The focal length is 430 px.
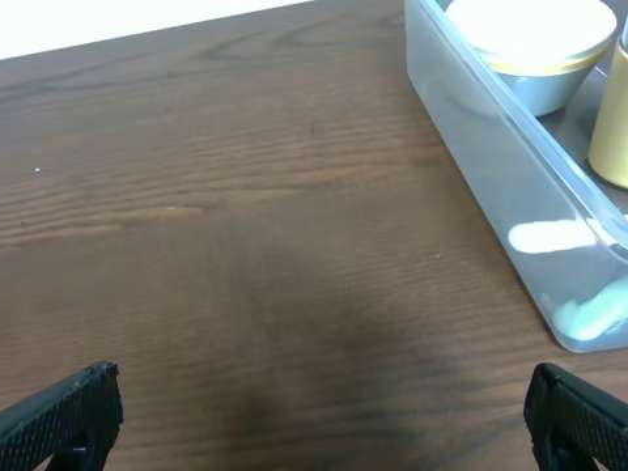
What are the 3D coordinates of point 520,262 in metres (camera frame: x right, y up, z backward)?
(0.118, -0.015, -0.241)

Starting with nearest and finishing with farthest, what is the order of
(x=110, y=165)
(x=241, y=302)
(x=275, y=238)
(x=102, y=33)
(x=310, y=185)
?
1. (x=241, y=302)
2. (x=275, y=238)
3. (x=310, y=185)
4. (x=110, y=165)
5. (x=102, y=33)

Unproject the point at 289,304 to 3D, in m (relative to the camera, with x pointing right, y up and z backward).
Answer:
(-0.014, -0.041, -0.253)

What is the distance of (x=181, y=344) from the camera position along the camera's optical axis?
0.243 meters

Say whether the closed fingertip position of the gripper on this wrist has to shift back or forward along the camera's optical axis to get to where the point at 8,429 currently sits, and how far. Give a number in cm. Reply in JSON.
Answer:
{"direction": "back", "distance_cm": 3.1}

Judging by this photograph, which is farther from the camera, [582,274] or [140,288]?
[140,288]

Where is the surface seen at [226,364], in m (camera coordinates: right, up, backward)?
(-0.048, -0.071, -0.232)

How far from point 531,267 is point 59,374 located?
0.269m

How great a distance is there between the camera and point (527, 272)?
0.235m

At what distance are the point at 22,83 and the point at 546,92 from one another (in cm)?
52.9

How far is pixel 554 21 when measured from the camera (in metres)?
0.305

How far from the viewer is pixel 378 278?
0.258m

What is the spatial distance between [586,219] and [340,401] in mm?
138

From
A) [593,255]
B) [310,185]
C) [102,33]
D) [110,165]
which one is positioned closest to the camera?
[593,255]

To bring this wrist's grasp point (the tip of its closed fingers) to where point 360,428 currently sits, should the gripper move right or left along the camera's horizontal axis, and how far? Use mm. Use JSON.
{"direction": "right", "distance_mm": 23}

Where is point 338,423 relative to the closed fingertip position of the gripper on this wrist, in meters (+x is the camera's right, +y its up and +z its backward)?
(0.012, -0.058, -0.111)

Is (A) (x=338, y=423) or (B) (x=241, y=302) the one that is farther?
(B) (x=241, y=302)

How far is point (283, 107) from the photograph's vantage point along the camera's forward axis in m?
0.386

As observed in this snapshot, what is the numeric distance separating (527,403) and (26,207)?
0.371 m

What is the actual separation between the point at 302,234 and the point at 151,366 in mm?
122

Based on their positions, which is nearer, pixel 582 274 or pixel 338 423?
pixel 582 274

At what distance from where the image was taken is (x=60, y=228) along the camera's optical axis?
315 millimetres

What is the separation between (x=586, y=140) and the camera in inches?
12.32

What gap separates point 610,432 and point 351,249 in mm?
209

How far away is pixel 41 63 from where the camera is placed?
0.504 meters

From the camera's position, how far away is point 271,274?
268 millimetres

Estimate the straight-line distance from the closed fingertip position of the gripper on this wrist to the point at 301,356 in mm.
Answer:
140
